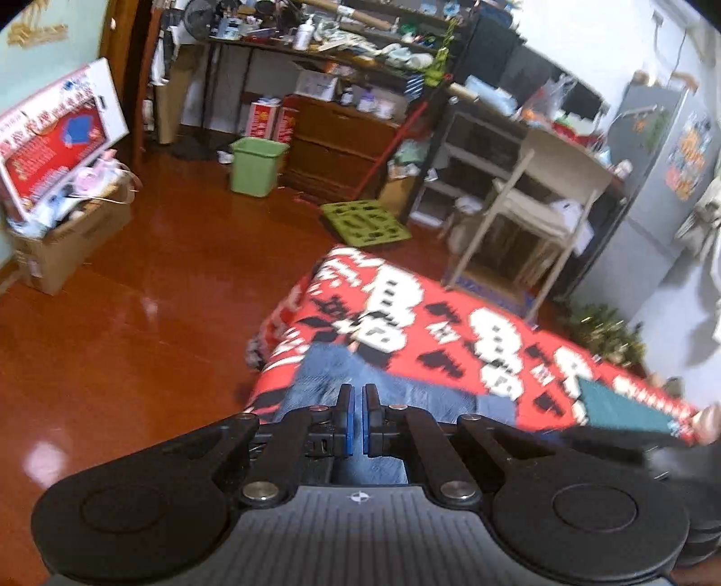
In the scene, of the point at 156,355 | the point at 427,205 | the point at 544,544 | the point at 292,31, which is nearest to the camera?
the point at 544,544

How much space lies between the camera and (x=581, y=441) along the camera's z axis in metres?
0.14

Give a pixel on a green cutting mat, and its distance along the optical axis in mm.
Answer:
(618, 406), 338 mm

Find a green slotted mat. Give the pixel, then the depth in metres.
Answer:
(365, 223), 1.410 metres

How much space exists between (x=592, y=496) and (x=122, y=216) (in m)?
1.39

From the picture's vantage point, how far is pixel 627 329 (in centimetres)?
155.4

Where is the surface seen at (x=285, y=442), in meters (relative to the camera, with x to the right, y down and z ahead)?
(-0.020, 0.034, 0.082)

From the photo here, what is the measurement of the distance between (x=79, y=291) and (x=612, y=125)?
8.766 ft

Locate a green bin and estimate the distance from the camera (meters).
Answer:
[257,167], 1.364 meters

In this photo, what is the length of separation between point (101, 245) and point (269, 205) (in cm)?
78.0

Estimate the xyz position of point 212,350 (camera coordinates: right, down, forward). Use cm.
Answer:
(-39.0, 9.6, 82.4)

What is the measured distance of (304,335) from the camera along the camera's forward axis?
0.878 ft

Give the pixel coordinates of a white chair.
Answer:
[565, 163]

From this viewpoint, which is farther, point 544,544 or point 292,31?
point 292,31

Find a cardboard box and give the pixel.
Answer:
[68,235]

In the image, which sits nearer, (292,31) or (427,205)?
(292,31)

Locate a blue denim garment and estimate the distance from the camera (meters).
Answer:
(325,374), 0.205 meters

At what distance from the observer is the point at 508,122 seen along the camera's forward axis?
3.763ft

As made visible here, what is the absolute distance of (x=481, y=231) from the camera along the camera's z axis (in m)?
1.14

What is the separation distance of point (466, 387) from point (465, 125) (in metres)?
1.62

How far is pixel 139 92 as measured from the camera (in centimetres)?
101.5

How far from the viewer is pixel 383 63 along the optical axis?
116.8 centimetres

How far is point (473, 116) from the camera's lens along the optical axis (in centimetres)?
139.8
